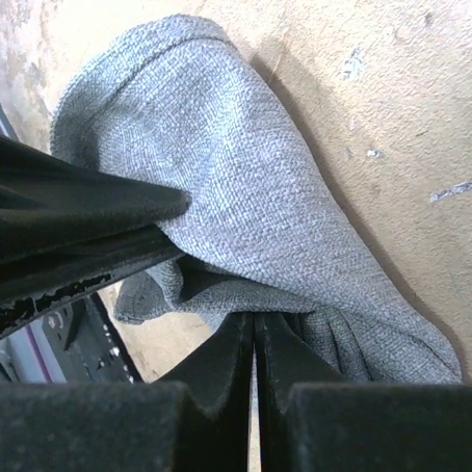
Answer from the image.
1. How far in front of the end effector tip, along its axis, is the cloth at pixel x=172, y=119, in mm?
18 mm
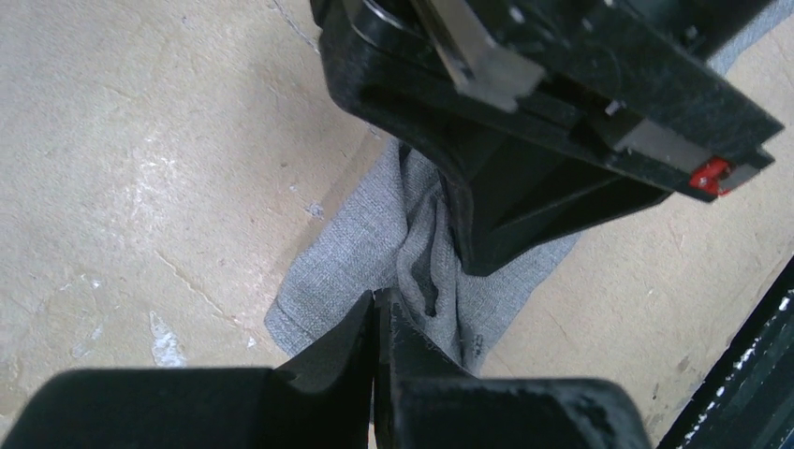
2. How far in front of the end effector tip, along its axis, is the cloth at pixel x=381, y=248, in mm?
19 mm
